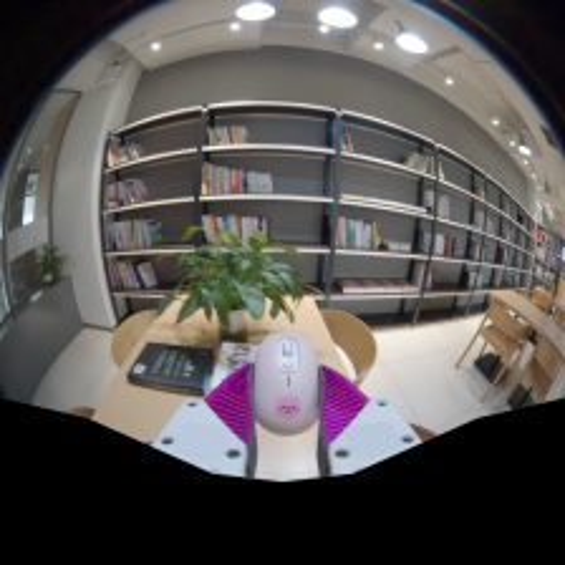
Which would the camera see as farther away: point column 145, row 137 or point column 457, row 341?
point column 457, row 341
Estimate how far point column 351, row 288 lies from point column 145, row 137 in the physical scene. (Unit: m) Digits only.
2.63
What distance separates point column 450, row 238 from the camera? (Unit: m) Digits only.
2.01
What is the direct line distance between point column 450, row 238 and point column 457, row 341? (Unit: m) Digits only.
1.21
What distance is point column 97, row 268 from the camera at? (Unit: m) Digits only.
1.60
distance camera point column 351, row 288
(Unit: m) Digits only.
2.00
